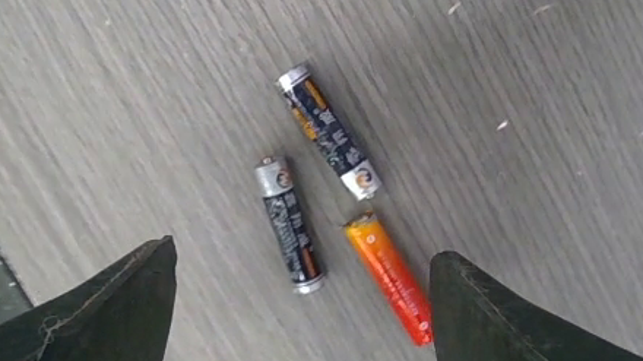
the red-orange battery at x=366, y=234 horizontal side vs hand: right
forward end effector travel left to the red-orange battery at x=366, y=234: 1 in
